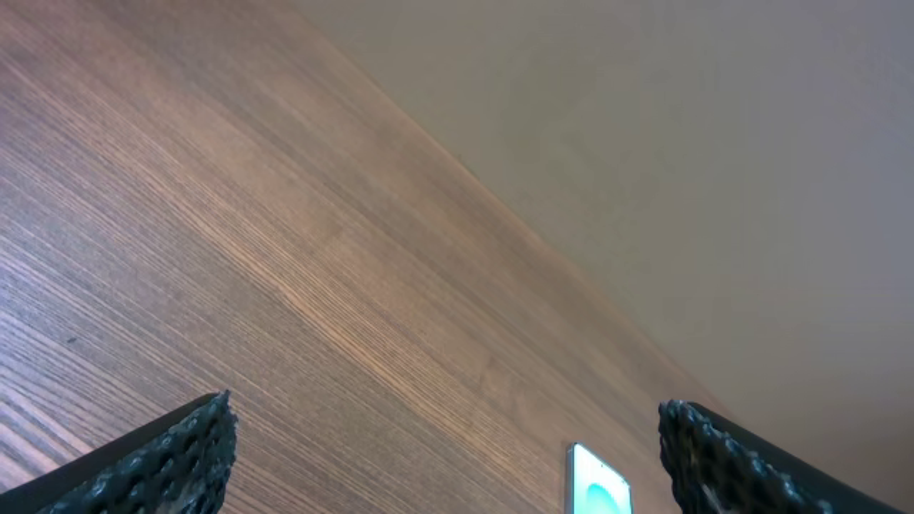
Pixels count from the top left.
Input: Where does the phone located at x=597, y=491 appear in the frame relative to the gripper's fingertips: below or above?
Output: Below.
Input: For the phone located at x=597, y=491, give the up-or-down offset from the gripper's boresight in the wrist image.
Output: Down 0.254 meters.
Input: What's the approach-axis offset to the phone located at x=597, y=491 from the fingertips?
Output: About 0.175 meters.
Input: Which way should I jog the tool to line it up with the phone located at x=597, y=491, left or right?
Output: Right.
